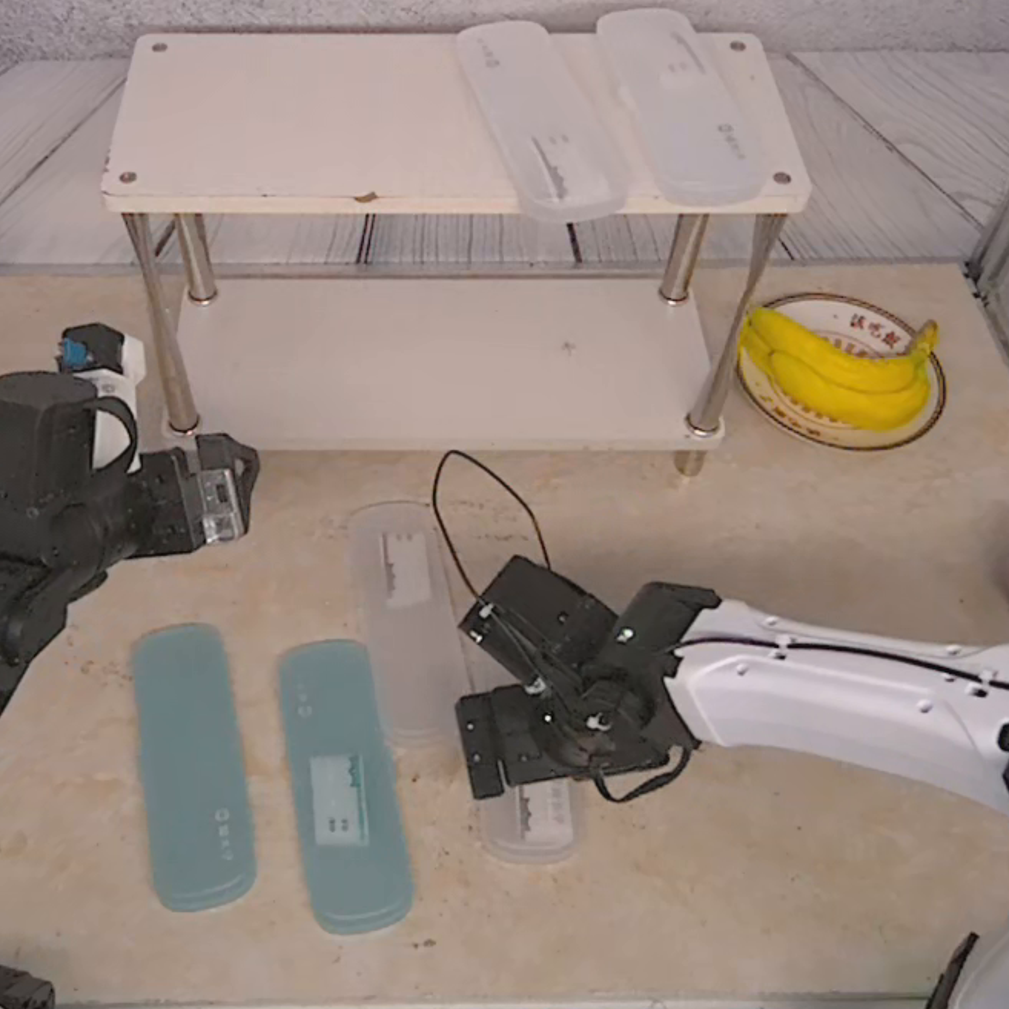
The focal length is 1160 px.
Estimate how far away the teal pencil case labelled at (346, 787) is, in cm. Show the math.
Actual size ≈ 22.8 cm
Opposite edges: (325, 636), (366, 938)
Size in pixels = √((366 - 325)² + (938 - 636)²) = 305 px
Distance from the camera = focal length · actual size / size in pixels = 1160 · 22.8 / 305 = 86.7 cm
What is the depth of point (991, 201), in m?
1.21
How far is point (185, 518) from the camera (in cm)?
69.7
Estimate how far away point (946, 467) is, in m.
1.07
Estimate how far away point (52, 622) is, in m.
0.59
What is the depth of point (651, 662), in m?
0.61
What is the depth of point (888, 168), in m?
1.18
